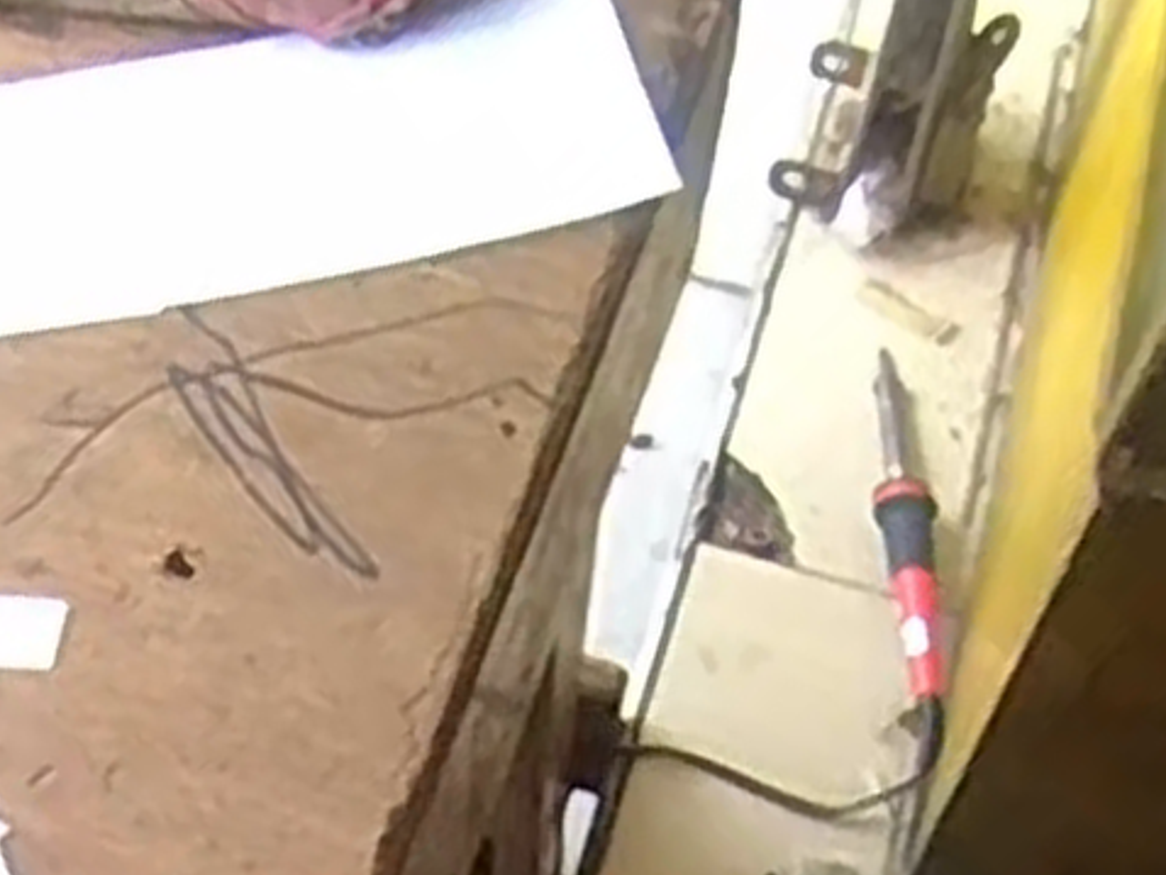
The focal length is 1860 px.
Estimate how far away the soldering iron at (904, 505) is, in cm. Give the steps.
Opposite edges: (879, 355), (944, 686)
Actual size across the line of sight ≈ 16.9 cm
Size in pixels = √((944 − 879)² + (686 − 355)²) = 337 px
Distance = focal length × actual size / size in pixels = 1860 × 16.9 / 337 = 93.3 cm
